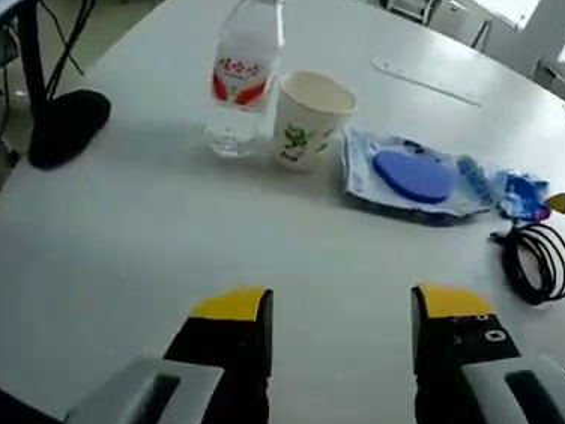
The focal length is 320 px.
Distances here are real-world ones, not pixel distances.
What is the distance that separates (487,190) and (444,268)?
13.8 cm

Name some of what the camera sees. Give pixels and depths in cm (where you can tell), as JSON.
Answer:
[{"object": "clear water bottle", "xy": [245, 65]}, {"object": "coiled black cable", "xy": [538, 259]}, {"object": "blue printed packet", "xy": [511, 191]}, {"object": "white table", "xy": [125, 229], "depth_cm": 22.9}, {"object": "paper cup", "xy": [313, 119], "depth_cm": 25.8}]

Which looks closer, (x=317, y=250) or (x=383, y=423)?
(x=383, y=423)

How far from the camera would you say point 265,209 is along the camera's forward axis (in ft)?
0.914

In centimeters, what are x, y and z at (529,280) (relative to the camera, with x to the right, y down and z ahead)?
(28.5, 9.9, 29.1)

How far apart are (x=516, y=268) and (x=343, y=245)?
0.211m

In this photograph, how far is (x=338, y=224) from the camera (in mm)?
288

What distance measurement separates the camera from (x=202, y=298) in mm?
216

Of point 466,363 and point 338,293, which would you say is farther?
point 338,293

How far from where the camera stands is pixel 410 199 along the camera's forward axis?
1.069 feet

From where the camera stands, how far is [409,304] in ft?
0.819

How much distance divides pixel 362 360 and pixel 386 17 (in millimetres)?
1060

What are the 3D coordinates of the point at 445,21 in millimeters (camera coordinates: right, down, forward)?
(1811, -2132, 2778)

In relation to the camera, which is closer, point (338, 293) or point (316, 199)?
point (338, 293)

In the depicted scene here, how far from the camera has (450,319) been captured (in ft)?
0.280

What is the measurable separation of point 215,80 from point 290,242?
14.6 centimetres

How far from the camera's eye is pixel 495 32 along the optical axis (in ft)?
3.949

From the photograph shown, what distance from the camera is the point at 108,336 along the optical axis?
0.179m
